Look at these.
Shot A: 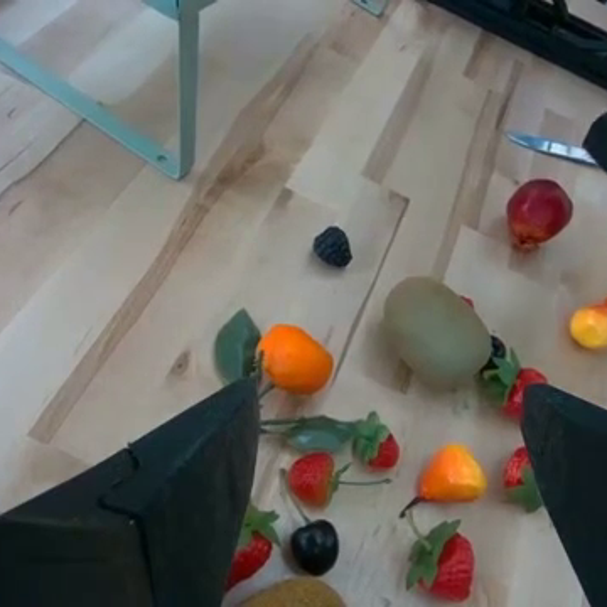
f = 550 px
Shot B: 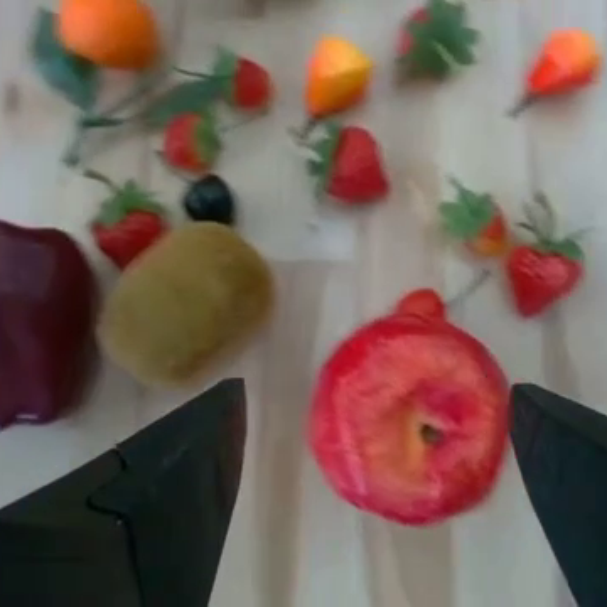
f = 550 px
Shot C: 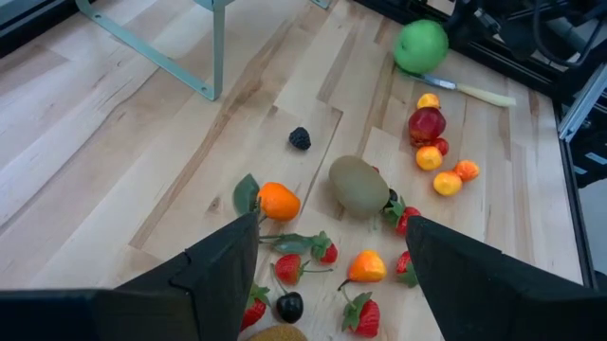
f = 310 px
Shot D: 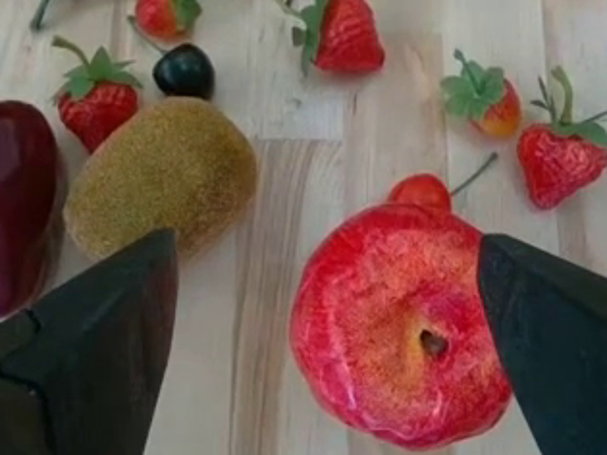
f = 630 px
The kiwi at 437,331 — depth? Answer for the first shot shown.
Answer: approximately 31.8 cm
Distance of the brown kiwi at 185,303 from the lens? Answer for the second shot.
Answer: approximately 20.4 cm
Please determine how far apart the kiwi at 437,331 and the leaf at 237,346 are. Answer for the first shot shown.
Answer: approximately 11.7 cm
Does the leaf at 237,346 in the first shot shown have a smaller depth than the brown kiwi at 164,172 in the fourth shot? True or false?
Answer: false
